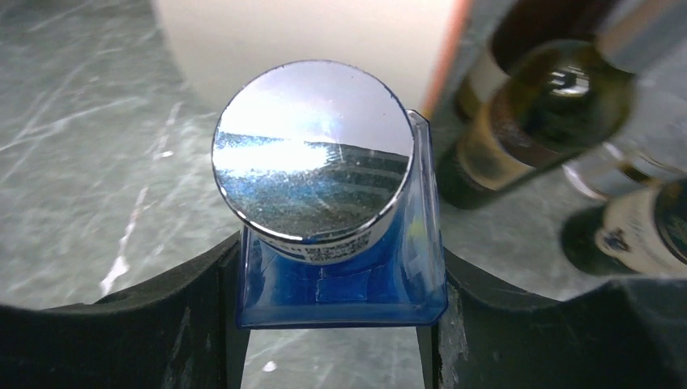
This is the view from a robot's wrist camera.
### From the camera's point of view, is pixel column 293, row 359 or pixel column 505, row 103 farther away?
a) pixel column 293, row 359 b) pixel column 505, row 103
a

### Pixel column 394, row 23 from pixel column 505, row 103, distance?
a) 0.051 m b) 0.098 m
b

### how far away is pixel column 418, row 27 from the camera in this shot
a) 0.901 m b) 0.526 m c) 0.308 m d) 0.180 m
d

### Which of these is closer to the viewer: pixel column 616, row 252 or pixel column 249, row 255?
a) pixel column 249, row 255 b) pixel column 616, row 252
a

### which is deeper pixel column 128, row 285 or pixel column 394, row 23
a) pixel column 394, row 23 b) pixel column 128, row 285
b

